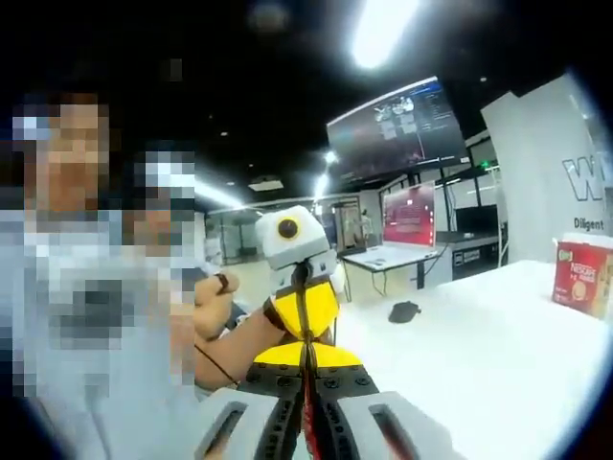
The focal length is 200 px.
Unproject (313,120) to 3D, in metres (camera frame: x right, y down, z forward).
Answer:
(0.081, -1.852, 2.525)

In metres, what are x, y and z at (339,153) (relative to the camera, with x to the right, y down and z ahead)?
(0.146, -0.437, 0.865)

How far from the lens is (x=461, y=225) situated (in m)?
2.860

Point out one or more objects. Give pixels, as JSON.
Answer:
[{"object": "coffee pouch", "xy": [307, 424]}, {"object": "red Nescafe box", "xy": [582, 275]}]

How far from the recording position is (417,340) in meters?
0.340

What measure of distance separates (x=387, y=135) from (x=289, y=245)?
688mm

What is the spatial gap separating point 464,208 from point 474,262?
1572 millimetres

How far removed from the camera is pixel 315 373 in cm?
7.6

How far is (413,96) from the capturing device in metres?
0.514

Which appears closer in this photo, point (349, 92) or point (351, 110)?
point (351, 110)

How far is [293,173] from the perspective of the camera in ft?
14.622

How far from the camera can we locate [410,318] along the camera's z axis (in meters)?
0.432

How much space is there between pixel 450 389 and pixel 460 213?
3851mm

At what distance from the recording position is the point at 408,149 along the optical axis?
609 millimetres

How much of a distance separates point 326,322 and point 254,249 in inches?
181.88

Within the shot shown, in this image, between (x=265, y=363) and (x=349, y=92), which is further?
(x=349, y=92)

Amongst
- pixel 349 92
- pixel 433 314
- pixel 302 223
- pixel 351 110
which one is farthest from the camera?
pixel 349 92

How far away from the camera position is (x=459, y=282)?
2.017 ft
